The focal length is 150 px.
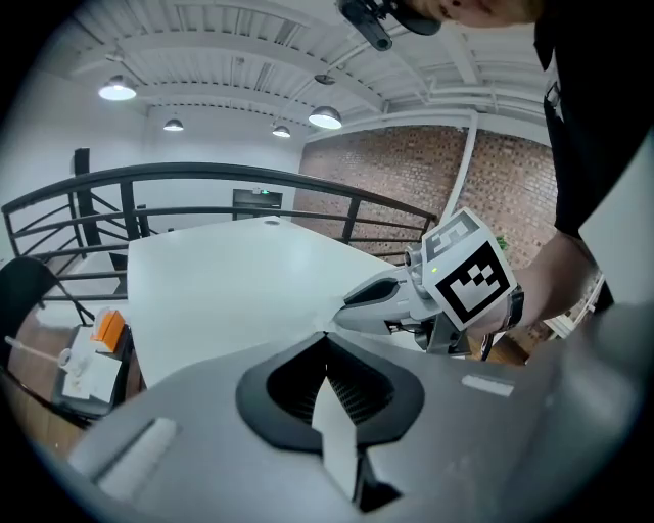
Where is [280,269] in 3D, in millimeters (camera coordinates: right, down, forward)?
(-112, 22, 357)

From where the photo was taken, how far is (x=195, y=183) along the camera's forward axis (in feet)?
12.549

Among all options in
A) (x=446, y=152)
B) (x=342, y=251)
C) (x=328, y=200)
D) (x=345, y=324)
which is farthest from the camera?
(x=328, y=200)

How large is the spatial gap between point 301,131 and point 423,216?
18.539 ft

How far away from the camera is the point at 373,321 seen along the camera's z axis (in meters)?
0.157

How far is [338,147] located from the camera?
3624mm

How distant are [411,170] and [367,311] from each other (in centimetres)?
288.5

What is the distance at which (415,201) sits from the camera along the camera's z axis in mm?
2232

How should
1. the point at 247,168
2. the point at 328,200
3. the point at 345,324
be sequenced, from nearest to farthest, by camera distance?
the point at 345,324 → the point at 247,168 → the point at 328,200

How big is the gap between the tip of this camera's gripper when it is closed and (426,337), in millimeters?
110

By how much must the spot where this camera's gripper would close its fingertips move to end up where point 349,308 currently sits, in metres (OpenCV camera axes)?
(0.019, 0.006, 0.071)

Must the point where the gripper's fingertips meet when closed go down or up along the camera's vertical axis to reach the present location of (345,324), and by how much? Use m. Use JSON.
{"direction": "down", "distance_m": 0.025}

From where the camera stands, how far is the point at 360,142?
2.999 meters

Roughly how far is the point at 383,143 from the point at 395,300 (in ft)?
11.397

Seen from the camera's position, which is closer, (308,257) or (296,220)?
(308,257)

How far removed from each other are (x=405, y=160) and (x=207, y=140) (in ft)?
18.171

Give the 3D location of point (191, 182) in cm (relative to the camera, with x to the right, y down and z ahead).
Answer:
(-438.2, -249.4, 371.6)

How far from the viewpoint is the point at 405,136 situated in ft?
7.011

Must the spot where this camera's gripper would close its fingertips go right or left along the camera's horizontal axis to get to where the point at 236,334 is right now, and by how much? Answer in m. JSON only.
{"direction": "left", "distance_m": 0.135}

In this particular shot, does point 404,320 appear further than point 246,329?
No

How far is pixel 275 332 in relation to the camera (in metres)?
0.208

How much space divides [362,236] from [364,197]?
7.267 ft

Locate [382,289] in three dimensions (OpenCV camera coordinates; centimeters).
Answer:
(7.3, 4.0, 19.9)

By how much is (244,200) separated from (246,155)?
170.6 centimetres

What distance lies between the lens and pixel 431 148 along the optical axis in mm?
1828

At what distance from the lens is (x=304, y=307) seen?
0.267m

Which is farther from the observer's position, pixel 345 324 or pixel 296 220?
pixel 296 220
